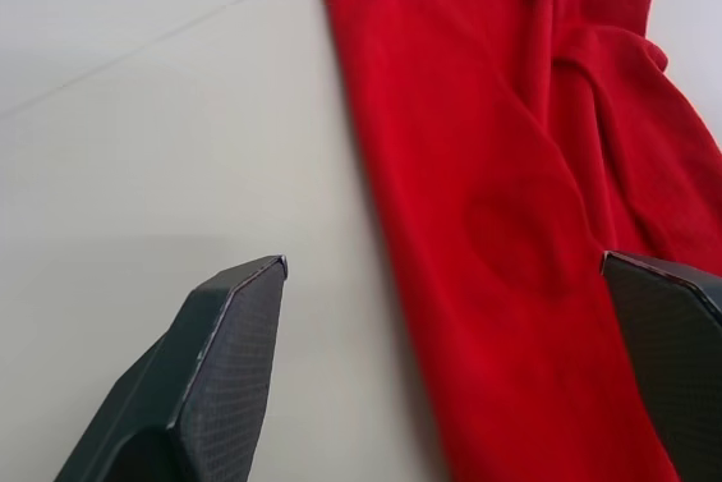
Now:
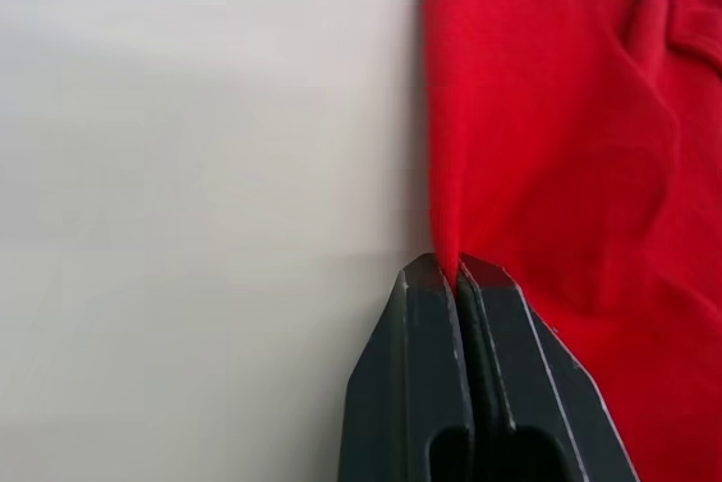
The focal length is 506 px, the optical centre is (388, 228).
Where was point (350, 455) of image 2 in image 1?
on the gripper
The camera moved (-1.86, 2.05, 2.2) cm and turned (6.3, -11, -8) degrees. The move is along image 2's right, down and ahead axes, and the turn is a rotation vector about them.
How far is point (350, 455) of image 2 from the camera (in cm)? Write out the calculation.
In image 1: it moves with the camera, so can't triangulate
Depth ≈ 5.5 cm
